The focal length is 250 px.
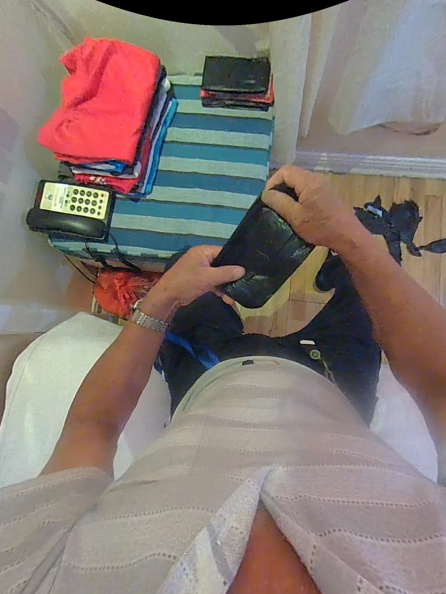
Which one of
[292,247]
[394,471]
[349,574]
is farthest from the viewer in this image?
[292,247]

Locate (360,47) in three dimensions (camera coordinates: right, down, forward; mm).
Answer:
(354, -643, 645)

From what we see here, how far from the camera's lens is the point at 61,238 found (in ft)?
2.335

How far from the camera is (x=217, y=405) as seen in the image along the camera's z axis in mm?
295

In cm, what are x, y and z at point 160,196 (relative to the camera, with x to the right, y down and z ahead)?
(-17.9, -29.0, 72.2)

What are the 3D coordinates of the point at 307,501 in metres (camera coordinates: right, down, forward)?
(0.060, 0.144, 0.176)

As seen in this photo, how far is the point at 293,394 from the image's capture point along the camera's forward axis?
1.012 feet

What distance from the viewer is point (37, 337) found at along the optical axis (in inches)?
24.61

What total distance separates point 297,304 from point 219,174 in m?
0.591

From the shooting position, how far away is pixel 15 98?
24.51 inches

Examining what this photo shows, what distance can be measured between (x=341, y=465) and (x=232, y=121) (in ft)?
2.840

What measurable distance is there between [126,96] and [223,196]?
1.090 feet

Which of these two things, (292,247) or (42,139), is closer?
(292,247)

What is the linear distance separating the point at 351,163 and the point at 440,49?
443 mm

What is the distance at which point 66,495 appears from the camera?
22.6 cm

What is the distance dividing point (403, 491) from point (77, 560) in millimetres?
233

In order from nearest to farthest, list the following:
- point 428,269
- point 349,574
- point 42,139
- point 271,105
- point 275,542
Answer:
point 349,574 < point 275,542 < point 42,139 < point 271,105 < point 428,269

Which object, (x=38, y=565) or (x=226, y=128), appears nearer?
(x=38, y=565)

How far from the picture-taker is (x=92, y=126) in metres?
0.607

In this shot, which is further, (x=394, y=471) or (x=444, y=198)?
(x=444, y=198)

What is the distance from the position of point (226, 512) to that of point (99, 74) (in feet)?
2.920

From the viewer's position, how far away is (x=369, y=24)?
602mm

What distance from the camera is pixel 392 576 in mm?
136
